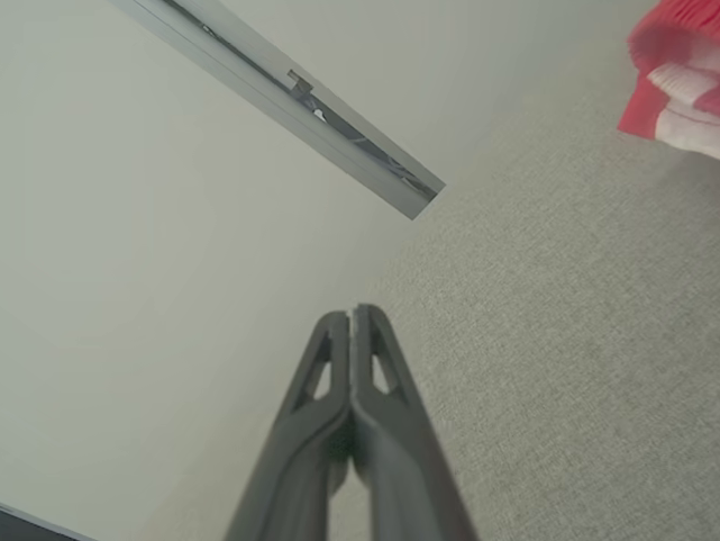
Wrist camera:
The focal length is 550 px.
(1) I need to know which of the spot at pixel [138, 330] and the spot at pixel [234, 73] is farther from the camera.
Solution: the spot at pixel [138, 330]
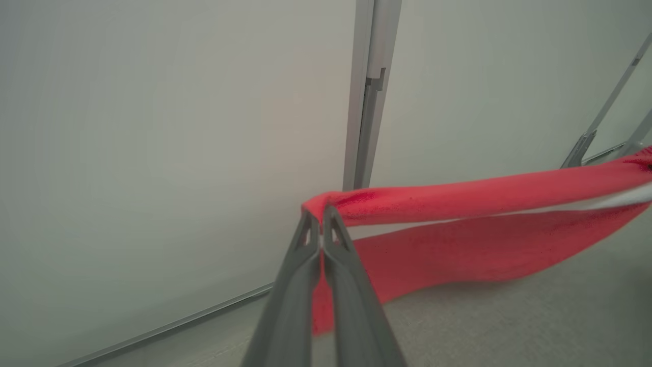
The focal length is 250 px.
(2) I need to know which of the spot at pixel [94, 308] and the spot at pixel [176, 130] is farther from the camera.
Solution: the spot at pixel [94, 308]
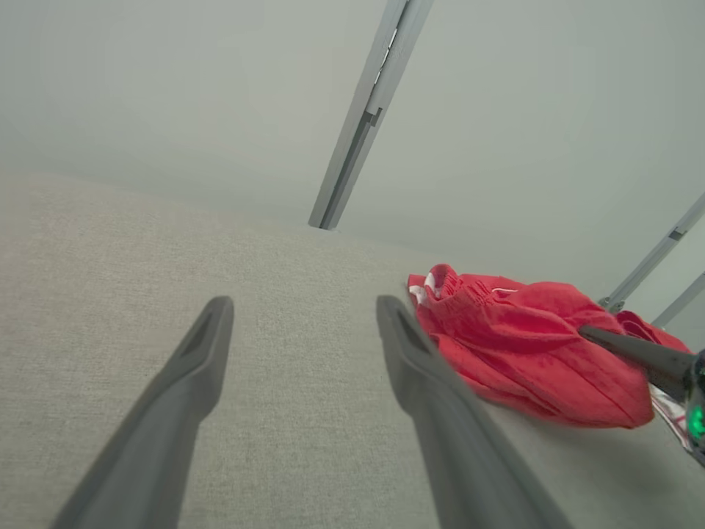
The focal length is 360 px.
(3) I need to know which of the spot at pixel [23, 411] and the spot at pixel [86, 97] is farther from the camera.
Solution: the spot at pixel [86, 97]
